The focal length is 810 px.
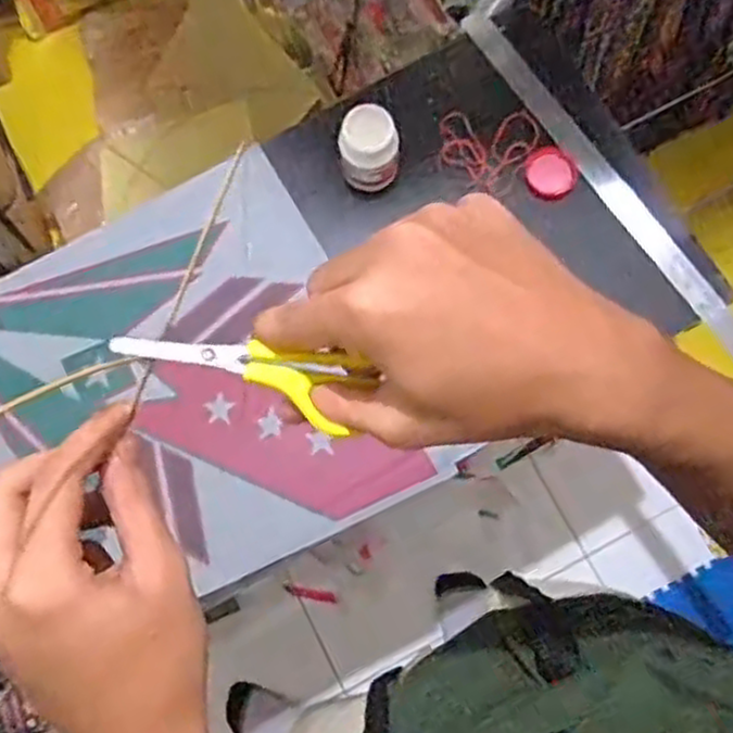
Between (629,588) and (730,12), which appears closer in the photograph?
(730,12)

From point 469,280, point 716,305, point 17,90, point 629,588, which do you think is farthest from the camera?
point 17,90

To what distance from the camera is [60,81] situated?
1.818 m

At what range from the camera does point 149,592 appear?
312 mm

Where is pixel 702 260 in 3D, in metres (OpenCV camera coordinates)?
(0.349, -0.111, 0.829)

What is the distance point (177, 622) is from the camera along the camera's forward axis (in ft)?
1.046

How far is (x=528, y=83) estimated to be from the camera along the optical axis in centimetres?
87.2

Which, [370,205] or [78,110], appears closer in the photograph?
[370,205]

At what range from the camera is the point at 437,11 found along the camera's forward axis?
3.046ft

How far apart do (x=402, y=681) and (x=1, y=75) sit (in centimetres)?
165.2

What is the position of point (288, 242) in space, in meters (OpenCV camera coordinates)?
(-0.082, -0.130, 0.850)

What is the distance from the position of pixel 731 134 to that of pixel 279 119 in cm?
91.2

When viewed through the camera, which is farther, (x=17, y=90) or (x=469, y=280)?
(x=17, y=90)

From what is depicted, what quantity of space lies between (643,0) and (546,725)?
3.339 ft

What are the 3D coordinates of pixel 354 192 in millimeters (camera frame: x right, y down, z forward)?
(-12, -185, 865)

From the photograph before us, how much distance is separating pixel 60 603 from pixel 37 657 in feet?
0.087

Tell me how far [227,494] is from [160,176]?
39.24 inches

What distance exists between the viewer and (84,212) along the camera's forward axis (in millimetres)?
1706

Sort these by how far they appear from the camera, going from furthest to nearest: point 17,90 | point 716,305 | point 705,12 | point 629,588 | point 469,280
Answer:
point 17,90 > point 629,588 > point 705,12 > point 716,305 > point 469,280

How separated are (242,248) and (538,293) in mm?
601

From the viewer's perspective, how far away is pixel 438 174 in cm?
84.3

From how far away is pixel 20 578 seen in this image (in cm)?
29.0

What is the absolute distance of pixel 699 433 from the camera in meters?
0.314
